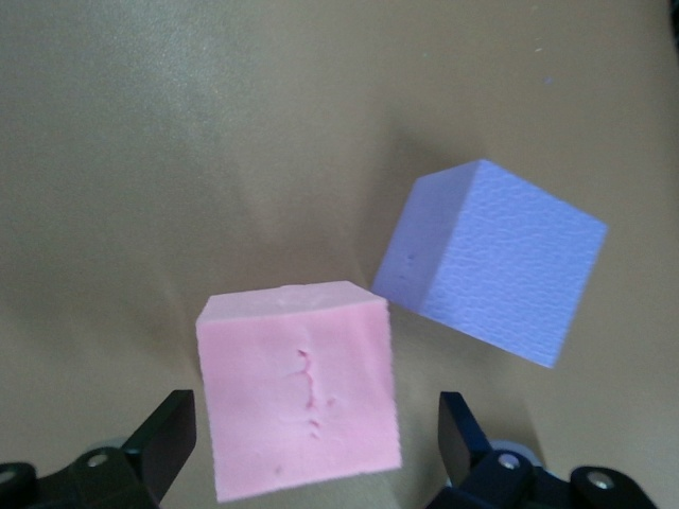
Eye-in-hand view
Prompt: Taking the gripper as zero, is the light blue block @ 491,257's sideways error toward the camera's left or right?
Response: right

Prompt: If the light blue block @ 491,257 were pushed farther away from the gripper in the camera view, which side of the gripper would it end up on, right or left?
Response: right

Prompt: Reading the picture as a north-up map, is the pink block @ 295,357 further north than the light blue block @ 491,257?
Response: no

